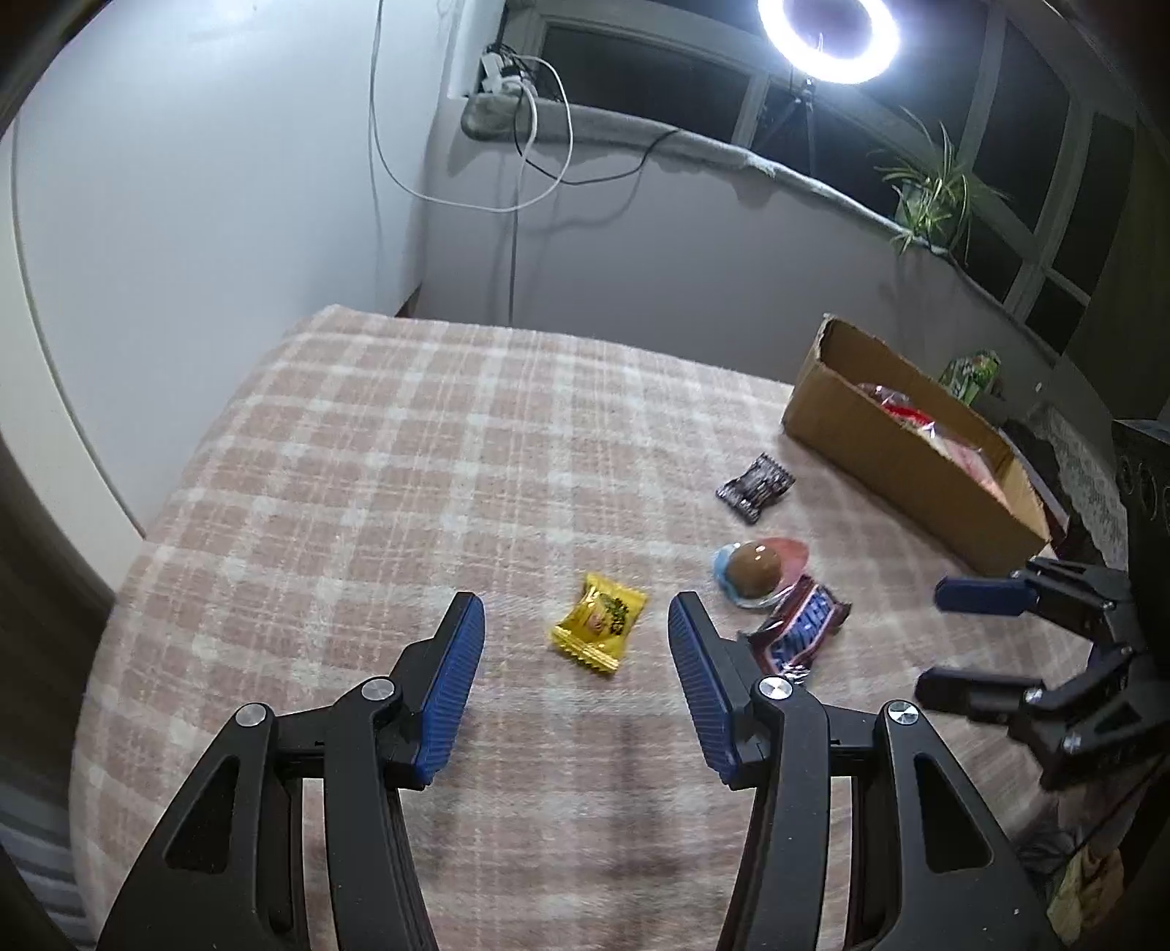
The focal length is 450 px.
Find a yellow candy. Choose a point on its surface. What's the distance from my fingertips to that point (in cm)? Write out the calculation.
Where the fingertips would meet: pixel (576, 604), depth ≈ 13.1 cm
Yellow candy: pixel (594, 632), depth ≈ 16.4 cm
Ahead = object depth - fingertip depth = 16.4 - 13.1 = 3.3 cm
Right of the fingertips ≈ 0.7 cm
Down from the fingertips ≈ 2.0 cm
Distance = √(ahead² + right² + down²) = √(3.3² + 0.7² + 2.0²) = 3.9 cm
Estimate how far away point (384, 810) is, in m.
0.048
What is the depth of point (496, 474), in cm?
22.6
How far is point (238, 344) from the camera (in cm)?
22.8
